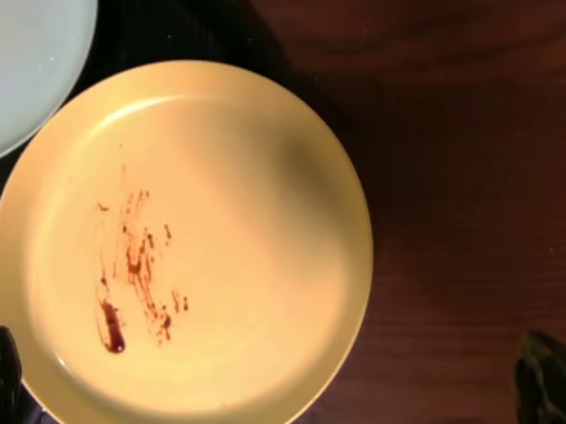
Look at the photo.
how far is it the spot at pixel <492, 13> to the yellow plate located at <179, 255>
Give it in cm. A rough figure will do.
Answer:
23 cm.
From the camera's point of view, is the spot at pixel <296, 22> or the spot at pixel <275, 341> farther away?
Answer:
The spot at pixel <296, 22>.
hey which is further back, the spot at pixel <492, 13> or the spot at pixel <28, 156>
Answer:
The spot at pixel <492, 13>.
What depth does the camera see the yellow plate located at <179, 255> at? Give it in cm. A rough figure will do.
Answer:
25 cm.
How far from the camera would you say the spot at pixel <159, 360> is? Give it in cm. A rough figure will do.
Answer:
25 cm.
Tell me the distance from the viewpoint to the spot at pixel <141, 417>. Give it in cm. A rough figure will do.
Answer:
24 cm.
More than 10 cm between the camera and the spot at pixel <22, 67>? Yes or no?
Answer:
Yes.
Distance of the spot at pixel <28, 156> relative to the spot at pixel <275, 341>? Give it in cm. A rough figure will do.
Answer:
15 cm.
